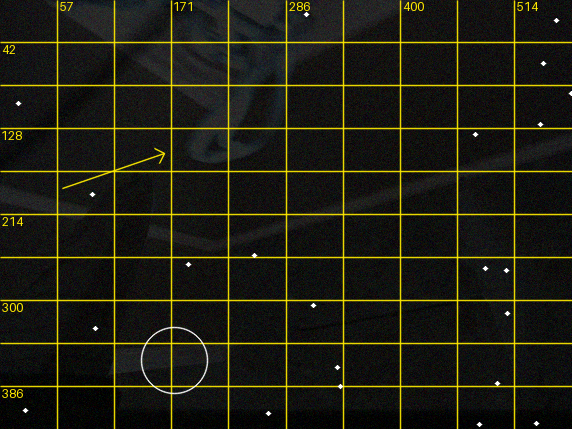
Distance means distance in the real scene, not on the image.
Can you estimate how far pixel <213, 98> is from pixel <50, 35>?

5.1in.

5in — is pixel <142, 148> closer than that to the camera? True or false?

False.

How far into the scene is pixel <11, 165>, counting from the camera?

7.2in.

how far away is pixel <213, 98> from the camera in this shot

12.4in.

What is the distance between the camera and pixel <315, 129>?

10.6in.

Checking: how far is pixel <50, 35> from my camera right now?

8.1in.

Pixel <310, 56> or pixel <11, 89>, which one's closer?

Pixel <11, 89>.

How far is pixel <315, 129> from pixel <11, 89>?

7.0in.

